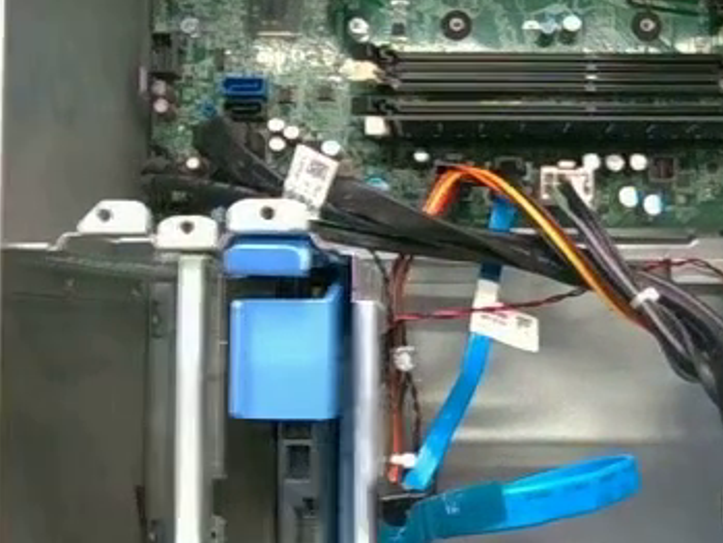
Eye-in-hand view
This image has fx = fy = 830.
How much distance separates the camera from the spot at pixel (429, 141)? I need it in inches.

12.5 in.

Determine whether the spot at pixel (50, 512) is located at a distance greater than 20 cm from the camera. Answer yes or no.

Yes.

